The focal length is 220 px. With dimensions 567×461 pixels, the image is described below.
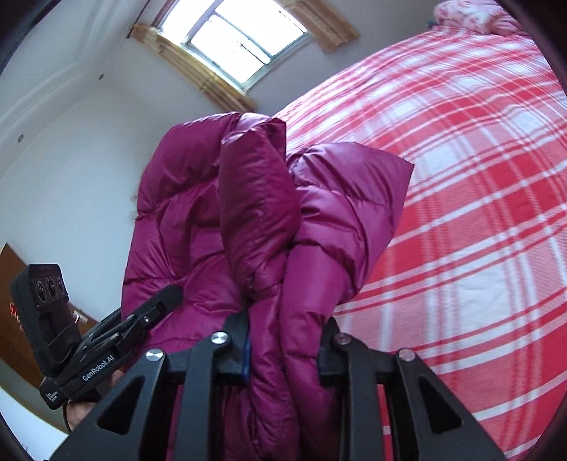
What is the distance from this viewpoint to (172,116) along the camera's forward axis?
2.226m

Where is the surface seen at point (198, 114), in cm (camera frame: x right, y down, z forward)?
(-94.2, -154.0, 216.5)

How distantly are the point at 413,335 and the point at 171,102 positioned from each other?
9.815 feet

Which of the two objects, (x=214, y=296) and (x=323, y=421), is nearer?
(x=323, y=421)

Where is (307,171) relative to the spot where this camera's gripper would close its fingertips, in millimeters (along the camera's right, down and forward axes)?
(18, -81, 0)

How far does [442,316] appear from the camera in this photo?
0.103 meters

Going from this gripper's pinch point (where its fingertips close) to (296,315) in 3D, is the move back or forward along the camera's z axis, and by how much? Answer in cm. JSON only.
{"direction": "back", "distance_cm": 4.2}

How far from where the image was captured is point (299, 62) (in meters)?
1.482

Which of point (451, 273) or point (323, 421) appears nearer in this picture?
point (323, 421)

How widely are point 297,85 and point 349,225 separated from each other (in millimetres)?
2177

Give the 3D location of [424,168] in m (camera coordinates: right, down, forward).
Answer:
(0.156, -0.078, 0.181)

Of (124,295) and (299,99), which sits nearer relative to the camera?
(124,295)

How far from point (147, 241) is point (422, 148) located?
30.9 centimetres

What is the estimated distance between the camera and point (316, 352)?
8.1 cm

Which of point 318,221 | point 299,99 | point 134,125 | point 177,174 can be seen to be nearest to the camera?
point 318,221

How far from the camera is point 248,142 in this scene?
0.317ft

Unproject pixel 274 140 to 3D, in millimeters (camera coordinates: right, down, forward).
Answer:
(-1, -61, 119)

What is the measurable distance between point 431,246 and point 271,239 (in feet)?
0.414

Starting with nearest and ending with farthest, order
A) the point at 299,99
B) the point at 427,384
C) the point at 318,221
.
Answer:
1. the point at 427,384
2. the point at 318,221
3. the point at 299,99

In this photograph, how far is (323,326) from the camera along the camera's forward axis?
9.1 centimetres

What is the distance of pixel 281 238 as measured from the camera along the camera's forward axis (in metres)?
0.106

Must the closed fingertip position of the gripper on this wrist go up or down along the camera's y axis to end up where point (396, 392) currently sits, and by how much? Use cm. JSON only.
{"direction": "down", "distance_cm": 1.8}

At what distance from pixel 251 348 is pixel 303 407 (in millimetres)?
36

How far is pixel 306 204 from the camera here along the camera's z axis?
0.116 metres

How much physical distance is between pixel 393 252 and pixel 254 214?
0.124 metres

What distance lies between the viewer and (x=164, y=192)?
0.553ft

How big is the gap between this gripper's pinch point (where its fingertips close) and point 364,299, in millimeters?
74
